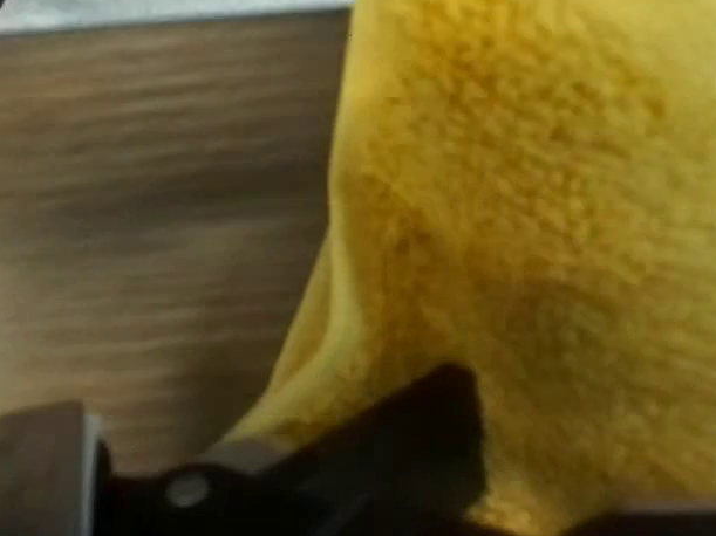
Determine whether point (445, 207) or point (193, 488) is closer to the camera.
Point (193, 488) sits closer.
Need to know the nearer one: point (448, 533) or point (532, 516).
Pretty sure it's point (448, 533).
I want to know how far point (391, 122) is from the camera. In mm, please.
It's roughly 125 millimeters from the lens.
